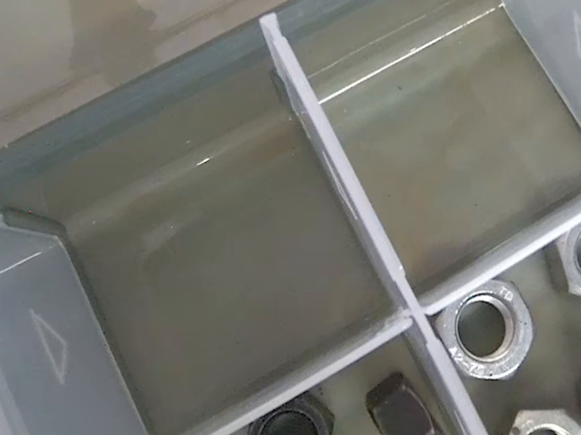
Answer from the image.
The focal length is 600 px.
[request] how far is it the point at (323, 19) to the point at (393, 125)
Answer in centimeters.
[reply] That's roughly 4.7cm.
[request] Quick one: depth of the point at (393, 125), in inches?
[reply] 6.7in from the camera.
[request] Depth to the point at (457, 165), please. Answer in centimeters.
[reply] 16.6cm or so.
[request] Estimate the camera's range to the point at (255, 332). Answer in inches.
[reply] The depth is 6.5in.
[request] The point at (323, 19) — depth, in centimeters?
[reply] Depth: 13.2cm.
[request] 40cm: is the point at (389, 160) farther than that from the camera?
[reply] No.
